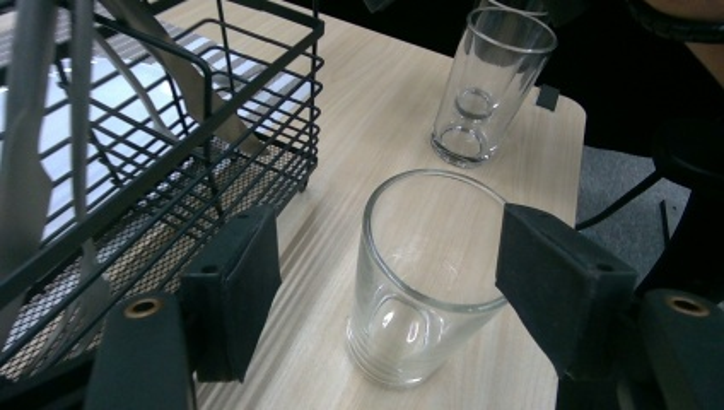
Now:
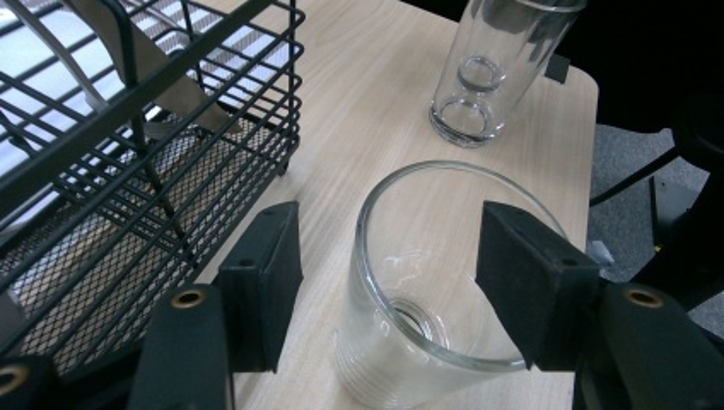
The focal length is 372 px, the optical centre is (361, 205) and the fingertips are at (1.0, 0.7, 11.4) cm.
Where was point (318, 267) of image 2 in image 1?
[333, 268]
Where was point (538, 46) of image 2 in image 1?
[524, 77]
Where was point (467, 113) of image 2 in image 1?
[464, 138]
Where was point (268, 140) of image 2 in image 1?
[292, 161]
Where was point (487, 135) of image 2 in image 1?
[482, 157]
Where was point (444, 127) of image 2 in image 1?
[445, 151]
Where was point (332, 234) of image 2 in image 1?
[345, 241]
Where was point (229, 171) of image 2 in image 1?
[259, 187]
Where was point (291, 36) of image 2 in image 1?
[312, 77]
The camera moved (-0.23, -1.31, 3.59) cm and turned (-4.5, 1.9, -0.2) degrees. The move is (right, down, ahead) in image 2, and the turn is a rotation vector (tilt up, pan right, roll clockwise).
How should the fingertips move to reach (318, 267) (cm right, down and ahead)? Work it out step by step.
In image 1: (333, 268)
Lens distortion: small
Corrected for the turn = (333, 268) rotated by (4.5, -1.9, 0.2) degrees = (321, 238)
Disparity in y = 238 − 267 = -29 px
Pixels from centre = 238 − 205 = 33 px
Depth = (focal length × move down − pixels from centre × move ahead) / disparity = (372 × (-1.31) − 33 × 3.59) / (-29) = (-487.32 − 118.47) / (-29) = -605.79 / (-29) = 20.9 cm
Right of the camera = (x − centre x) × depth / focal length = (318 − 361) × 20.9 / 372 = -2.4 cm
Down from the camera = (y − centre y) × depth / focal length = (267 − 205) × 20.9 / 372 = 3.5 cm
From the fingertips = (right, down, depth) − fingertips = (-2.4, 3.5, 20.9) − (1.0, 0.7, 11.4) = (-3.4, 2.8, 9.5) cm
Between the fingers? no
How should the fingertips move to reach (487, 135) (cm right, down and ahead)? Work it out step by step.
In image 1: (482, 157)
Lens distortion: small
Corrected for the turn = (482, 157) rotated by (4.5, -1.9, 0.2) degrees = (470, 128)
Disparity in x = 470 − 487 = -17 px
Pixels from centre = 470 − 361 = 109 px
Depth = (focal length × move right − pixels from centre × move ahead) / disparity = (372 × (-0.23) − 109 × 3.59) / (-17) = (-85.56 − 391.31) / (-17) = -476.87 / (-17) = 28.1 cm
Right of the camera = (x − centre x) × depth / focal length = (487 − 361) × 28.1 / 372 = 9.5 cm
Down from the camera = (y − centre y) × depth / focal length = (135 − 205) × 28.1 / 372 = -5.3 cm
From the fingertips = (right, down, depth) − fingertips = (9.5, -5.3, 28.1) − (1.0, 0.7, 11.4) = (8.5, -6.0, 16.7) cm
Between the fingers? no
